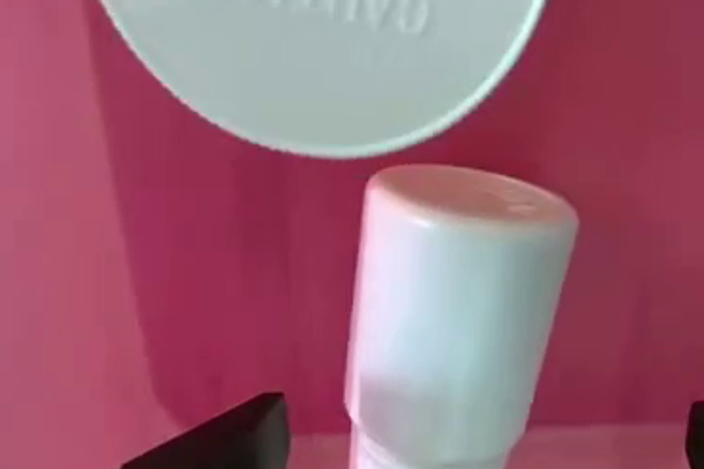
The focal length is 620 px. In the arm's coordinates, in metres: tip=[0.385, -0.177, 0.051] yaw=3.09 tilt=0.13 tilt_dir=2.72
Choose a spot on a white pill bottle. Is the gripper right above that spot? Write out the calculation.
White pill bottle: at (448, 338)
Spot straight below the gripper: (492, 414)
Offset right in the image ≈ -0.009 m
Offset up in the image ≈ 0.017 m
Image right, in the arm's axes = (cos(yaw), sin(yaw)) = (cos(3.09), sin(3.09)) = (-0.999, 0.052)
Image up, in the arm's axes = (-sin(yaw), cos(yaw)) = (-0.052, -0.999)
Move = offset right * image right + offset up * image up = -0.009 * (-0.999, 0.052) + 0.017 * (-0.052, -0.999) = (0.008, -0.017) m
Goal = tip + move = (0.385, -0.177) + (0.008, -0.017) = (0.393, -0.194) m
Length of the move = sqrt(0.008^2 + (-0.017)^2) = 0.019 m
Lined up (within 0.02 m)? 0.019 < 0.02, so yes
